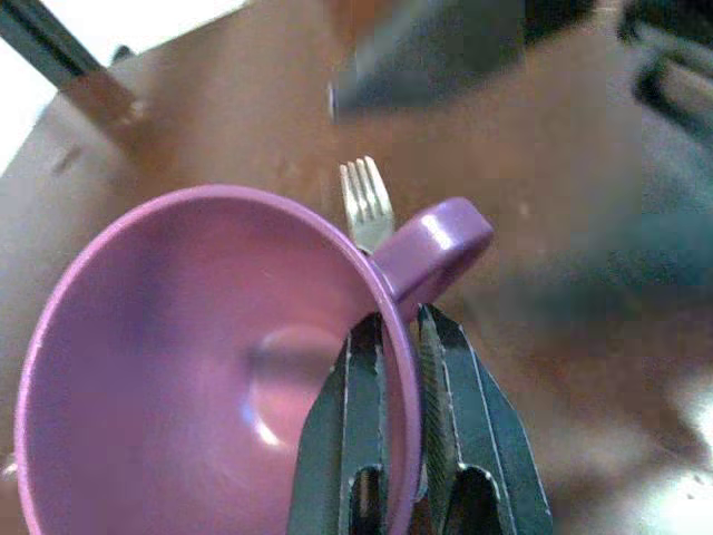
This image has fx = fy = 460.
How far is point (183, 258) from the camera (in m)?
0.121
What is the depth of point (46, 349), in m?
0.107
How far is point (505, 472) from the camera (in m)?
0.066
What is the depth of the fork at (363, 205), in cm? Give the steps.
True size ≈ 2.7 cm
Opposite edges: (345, 210), (389, 200)
Size in pixels = √((389 − 345)² + (210 − 200)²) = 45 px
Distance = focal length × true size ÷ size in pixels = 460 × 2.7 ÷ 45 = 27.6 cm
